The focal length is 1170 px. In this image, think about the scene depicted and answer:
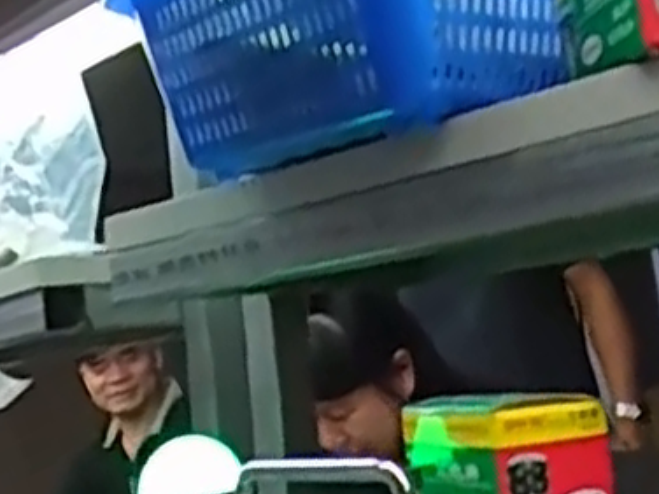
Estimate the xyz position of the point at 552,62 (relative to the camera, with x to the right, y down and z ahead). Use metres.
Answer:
(0.094, -0.078, 0.488)

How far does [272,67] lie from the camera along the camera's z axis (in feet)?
1.67

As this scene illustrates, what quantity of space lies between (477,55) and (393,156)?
58 millimetres

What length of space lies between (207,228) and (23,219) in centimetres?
36.6

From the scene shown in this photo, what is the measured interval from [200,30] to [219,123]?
0.04 meters

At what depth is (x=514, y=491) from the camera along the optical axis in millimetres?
430

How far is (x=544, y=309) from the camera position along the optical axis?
214.1 cm

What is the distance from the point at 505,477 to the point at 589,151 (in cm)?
12.2

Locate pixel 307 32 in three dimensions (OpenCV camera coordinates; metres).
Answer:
(-0.009, -0.089, 0.484)

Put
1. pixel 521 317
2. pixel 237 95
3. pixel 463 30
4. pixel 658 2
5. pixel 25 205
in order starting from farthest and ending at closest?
pixel 521 317
pixel 25 205
pixel 237 95
pixel 463 30
pixel 658 2

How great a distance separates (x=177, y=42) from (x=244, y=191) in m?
0.08

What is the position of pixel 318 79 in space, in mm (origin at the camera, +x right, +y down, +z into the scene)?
(-5, -70, 489)

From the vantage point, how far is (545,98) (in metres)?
0.43

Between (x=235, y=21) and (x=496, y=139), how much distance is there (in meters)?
0.14

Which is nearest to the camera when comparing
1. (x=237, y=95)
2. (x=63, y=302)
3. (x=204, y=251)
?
(x=237, y=95)

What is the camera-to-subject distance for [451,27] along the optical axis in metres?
0.45

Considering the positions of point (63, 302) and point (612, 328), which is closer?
point (63, 302)

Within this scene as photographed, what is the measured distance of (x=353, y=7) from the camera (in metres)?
0.46

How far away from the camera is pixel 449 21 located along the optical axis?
452 mm

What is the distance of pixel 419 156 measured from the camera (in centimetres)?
48.1

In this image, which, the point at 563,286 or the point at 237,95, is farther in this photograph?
the point at 563,286

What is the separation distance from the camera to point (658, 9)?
0.39 metres
